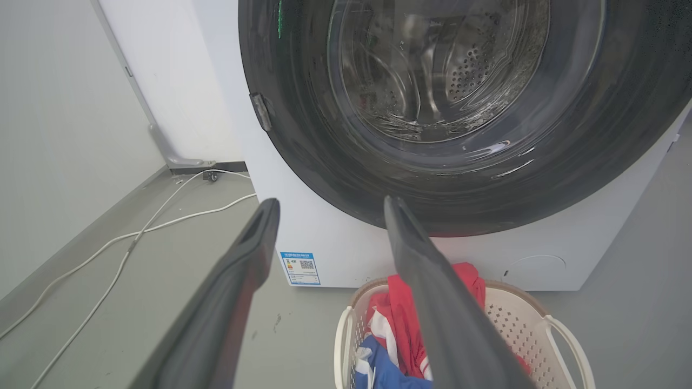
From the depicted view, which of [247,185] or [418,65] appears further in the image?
[247,185]

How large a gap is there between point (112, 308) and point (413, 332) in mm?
741

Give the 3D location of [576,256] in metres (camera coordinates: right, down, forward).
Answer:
(0.418, 0.123, 0.458)

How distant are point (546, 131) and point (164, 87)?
1.155 metres

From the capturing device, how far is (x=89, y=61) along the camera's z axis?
0.803m

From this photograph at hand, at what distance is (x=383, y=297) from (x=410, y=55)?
0.365m

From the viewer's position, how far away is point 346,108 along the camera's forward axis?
37.0cm

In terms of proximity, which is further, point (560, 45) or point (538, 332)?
point (538, 332)

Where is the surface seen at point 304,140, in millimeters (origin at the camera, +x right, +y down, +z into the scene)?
(-52, -62, 351)

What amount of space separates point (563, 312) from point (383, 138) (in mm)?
515

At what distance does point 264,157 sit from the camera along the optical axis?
41.1cm

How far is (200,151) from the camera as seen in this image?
1114mm

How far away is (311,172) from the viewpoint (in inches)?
14.73

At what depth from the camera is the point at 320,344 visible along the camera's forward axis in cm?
52.0

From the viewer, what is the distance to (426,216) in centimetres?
38.7

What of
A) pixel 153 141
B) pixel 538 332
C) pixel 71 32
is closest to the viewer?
pixel 538 332

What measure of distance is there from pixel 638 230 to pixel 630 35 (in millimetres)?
677

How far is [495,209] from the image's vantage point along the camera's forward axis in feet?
1.183

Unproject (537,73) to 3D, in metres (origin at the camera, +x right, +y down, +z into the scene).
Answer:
(0.256, -0.152, 0.339)

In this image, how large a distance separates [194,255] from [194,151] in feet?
1.744

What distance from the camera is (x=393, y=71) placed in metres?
0.357

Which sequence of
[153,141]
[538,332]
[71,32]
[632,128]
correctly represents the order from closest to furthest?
[632,128], [538,332], [71,32], [153,141]

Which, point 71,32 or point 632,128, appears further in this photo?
point 71,32
